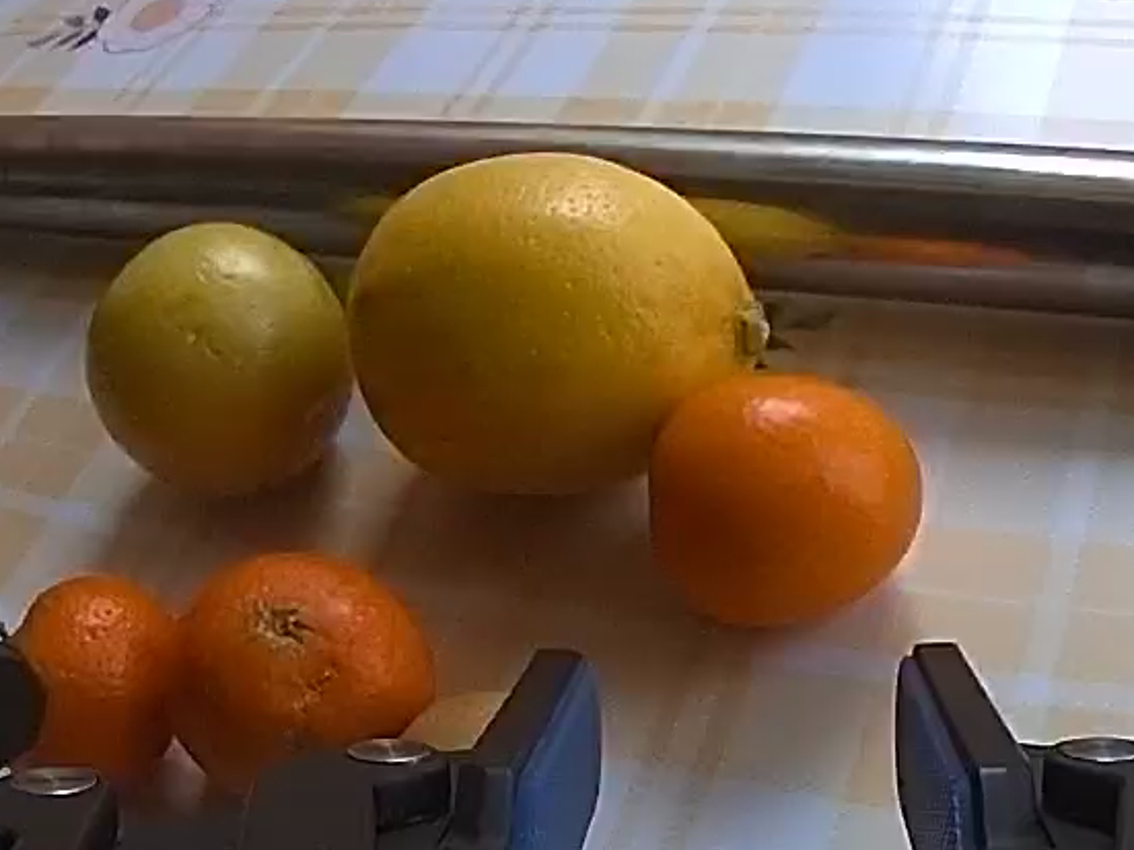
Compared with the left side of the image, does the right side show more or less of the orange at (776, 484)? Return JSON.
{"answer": "more"}
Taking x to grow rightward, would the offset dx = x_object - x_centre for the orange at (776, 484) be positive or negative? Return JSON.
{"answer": "positive"}
